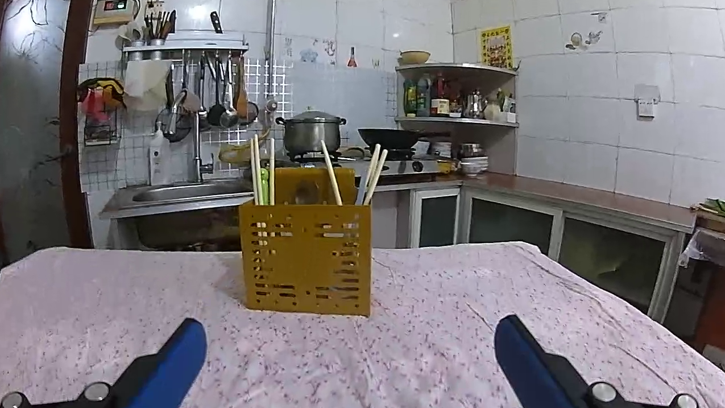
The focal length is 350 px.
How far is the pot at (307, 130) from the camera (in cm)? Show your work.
Actual size ≈ 17.9 cm
Edge pixels: (310, 110), (311, 152)
Size in the image = sqrt((311 - 310)^2 + (152 - 110)^2) = 42 px
Depth = focal length * actual size / size in the image = 350 * 17.9 / 42 = 149.2 cm
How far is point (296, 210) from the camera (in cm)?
38.3
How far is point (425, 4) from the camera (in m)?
2.059
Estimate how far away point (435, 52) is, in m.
2.175
